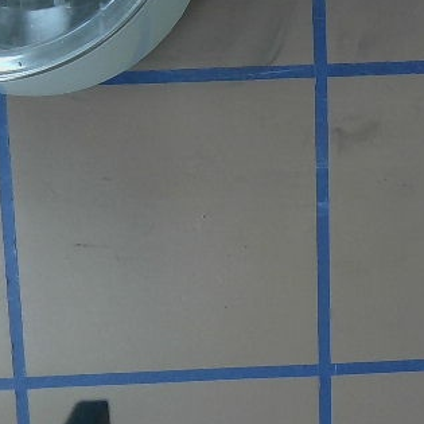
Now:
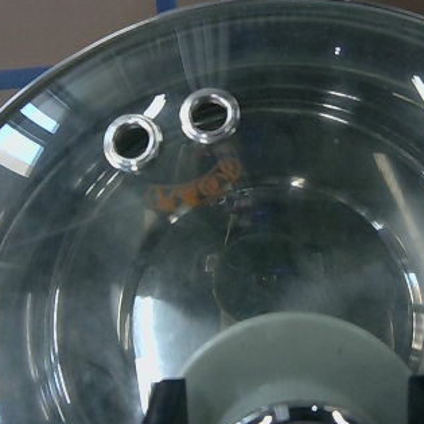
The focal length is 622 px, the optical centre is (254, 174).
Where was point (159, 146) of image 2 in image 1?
out of view
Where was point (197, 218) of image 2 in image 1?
out of view
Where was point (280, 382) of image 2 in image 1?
out of view
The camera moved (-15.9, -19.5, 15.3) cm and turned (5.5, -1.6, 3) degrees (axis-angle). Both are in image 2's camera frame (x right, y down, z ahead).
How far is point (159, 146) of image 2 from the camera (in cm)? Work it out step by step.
Same point in image 1: out of view, so can't triangulate
Depth ≈ 23.4 cm
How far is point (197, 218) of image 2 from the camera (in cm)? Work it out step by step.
Same point in image 1: out of view, so can't triangulate
Depth ≈ 27.1 cm
